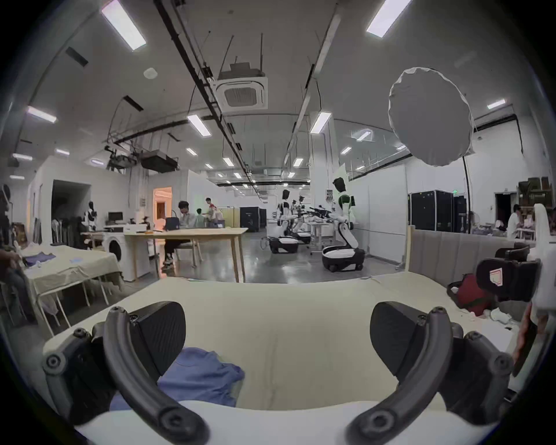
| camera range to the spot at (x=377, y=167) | 845 cm |
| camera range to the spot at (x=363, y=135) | 658 cm |
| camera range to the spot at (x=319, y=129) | 414 cm |
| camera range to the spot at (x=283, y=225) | 395 cm |
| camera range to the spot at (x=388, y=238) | 263 cm |
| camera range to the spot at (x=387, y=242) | 266 cm |
